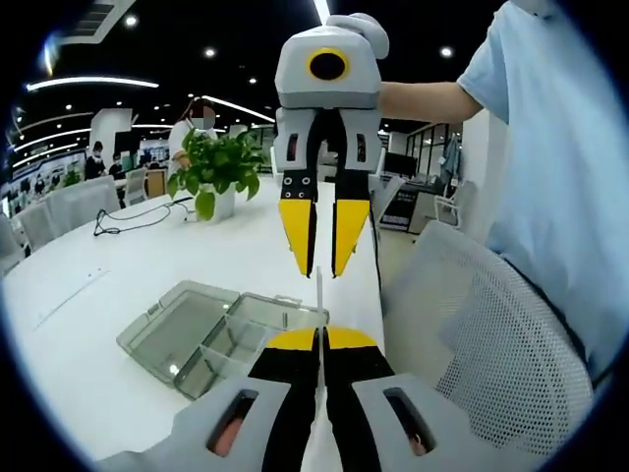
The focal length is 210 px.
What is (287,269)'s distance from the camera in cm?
40.3

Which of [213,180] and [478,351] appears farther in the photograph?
[213,180]

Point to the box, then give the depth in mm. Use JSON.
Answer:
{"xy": [211, 335], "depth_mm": 181}

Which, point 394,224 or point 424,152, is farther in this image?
point 424,152

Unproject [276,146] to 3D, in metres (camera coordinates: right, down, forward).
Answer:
(-0.031, -0.064, 0.138)

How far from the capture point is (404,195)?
2865mm

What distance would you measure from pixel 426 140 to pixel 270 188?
5.199 meters

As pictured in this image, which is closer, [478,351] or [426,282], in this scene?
[478,351]

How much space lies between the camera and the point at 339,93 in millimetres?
124

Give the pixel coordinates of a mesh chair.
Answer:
(491, 344)

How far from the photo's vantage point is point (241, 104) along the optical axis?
438.5cm

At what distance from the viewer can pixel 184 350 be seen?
0.162 meters

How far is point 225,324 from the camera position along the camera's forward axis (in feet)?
0.678

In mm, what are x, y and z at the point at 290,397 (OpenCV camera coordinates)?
(-9, 50, 49)

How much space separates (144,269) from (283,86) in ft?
1.426

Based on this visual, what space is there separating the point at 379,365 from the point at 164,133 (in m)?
6.188

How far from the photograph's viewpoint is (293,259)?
1.469 feet

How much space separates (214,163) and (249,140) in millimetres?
158

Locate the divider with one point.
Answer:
(319, 296)

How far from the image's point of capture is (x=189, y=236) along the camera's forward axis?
0.495 metres
